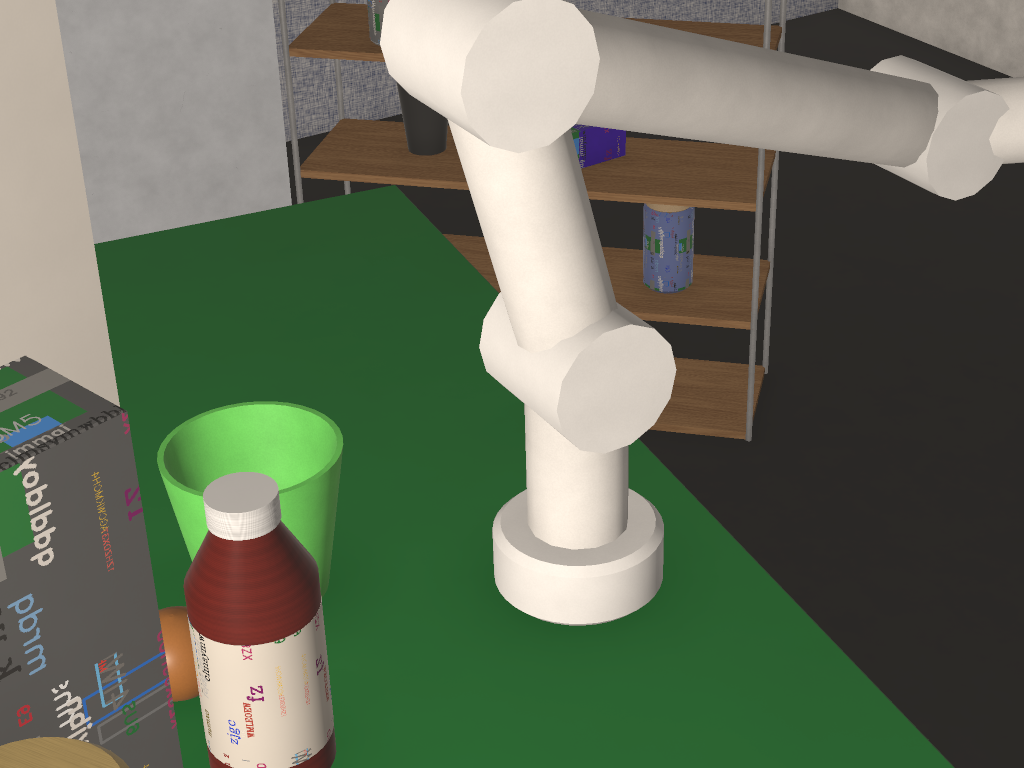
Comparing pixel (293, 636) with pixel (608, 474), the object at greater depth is pixel (608, 474).
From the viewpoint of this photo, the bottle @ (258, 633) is seven hundred sixteen millimetres away.
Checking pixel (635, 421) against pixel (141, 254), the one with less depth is pixel (635, 421).
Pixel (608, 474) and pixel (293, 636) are one hundred eighty-three millimetres apart.
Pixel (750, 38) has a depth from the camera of two thousand four hundred seventy-nine millimetres.
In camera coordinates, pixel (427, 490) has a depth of nine hundred sixty-two millimetres.
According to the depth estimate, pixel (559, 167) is seven hundred forty-five millimetres from the camera.
